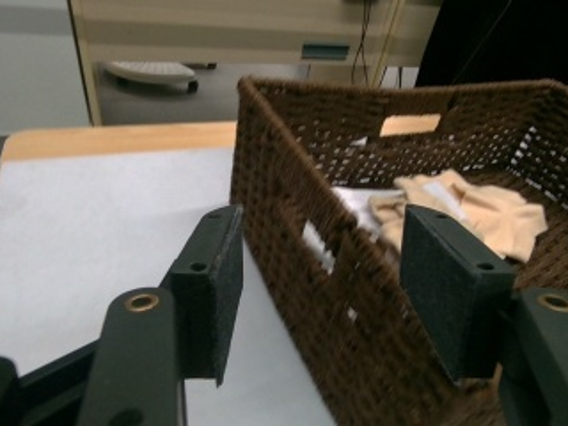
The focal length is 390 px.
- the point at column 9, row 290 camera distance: 0.263 meters
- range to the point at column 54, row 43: 1.217 meters
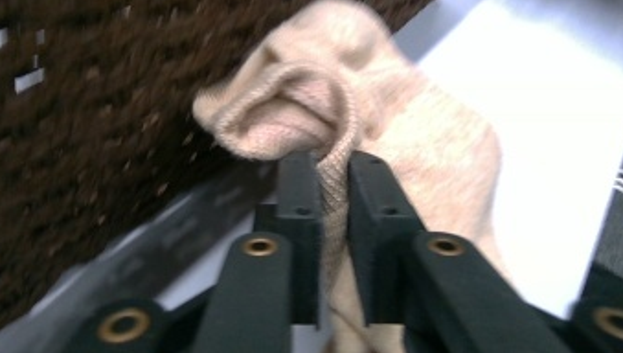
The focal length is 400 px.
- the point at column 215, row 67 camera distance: 0.129 meters
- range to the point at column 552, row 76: 0.251 meters
